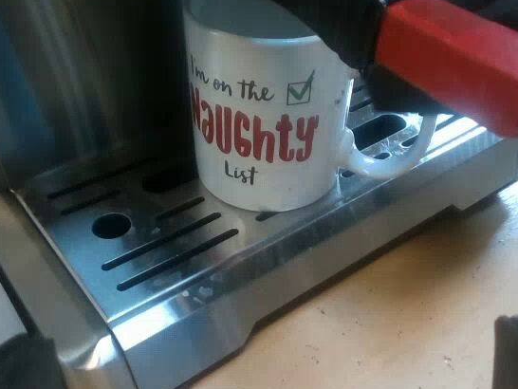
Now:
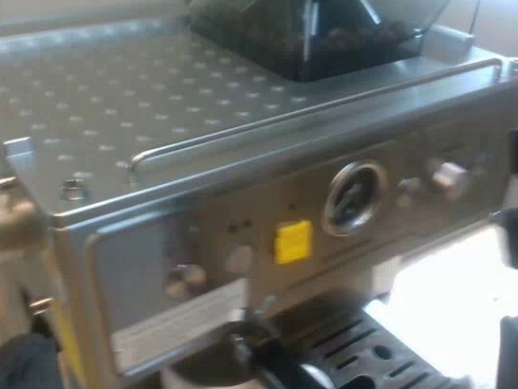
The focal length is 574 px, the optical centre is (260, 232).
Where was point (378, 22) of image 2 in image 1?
out of view
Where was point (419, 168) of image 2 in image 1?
out of view
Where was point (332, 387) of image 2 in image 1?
[348, 126]
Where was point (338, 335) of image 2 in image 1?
hidden
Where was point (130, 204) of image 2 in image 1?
out of view
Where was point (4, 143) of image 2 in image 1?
out of view
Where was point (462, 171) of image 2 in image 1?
out of view
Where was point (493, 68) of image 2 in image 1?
out of view
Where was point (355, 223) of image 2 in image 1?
out of view
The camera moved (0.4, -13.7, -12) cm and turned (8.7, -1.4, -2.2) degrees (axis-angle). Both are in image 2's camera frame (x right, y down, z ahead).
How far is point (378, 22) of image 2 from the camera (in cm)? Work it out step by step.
Match in image 1: out of view, so can't triangulate
Depth ≈ 33.1 cm
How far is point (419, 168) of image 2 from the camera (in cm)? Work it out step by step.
Match in image 1: out of view, so can't triangulate
Depth ≈ 31.8 cm
